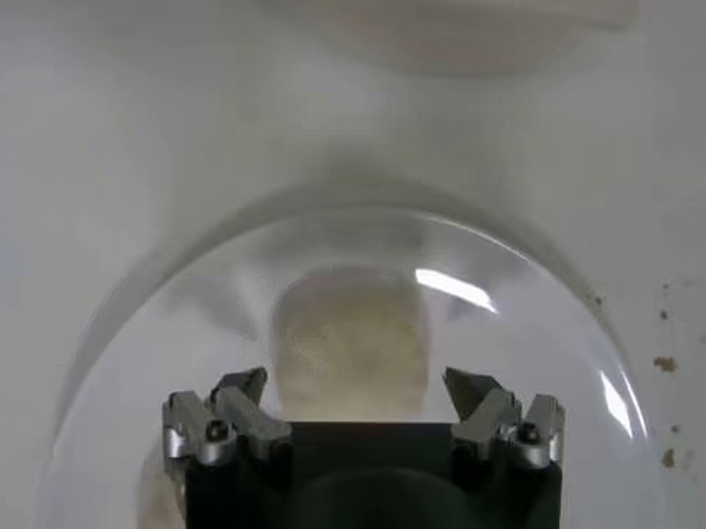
Query: From the camera's point of view, is the plate located at (619, 416) more than 400mm away?
1) Yes
2) No
Result: 2)
Query: How far from the plate located at (619, 416) is point (496, 130)?
1) 288mm
2) 178mm
Result: 2)
Query: Of point (360, 335) and point (646, 92), which is a longer way from the camera?
1) point (360, 335)
2) point (646, 92)
Result: 2)
Query: Give the depth of point (409, 127) relative to the camera.
1) 270mm
2) 2108mm
3) 535mm
4) 1062mm
Result: 1)
Query: Which is the more faraway one, point (69, 98) or point (496, 130)?
1) point (69, 98)
2) point (496, 130)
Result: 2)
Query: Estimate depth: point (187, 291).
1) 87mm
2) 140mm
3) 224mm
4) 54mm
Result: 3)
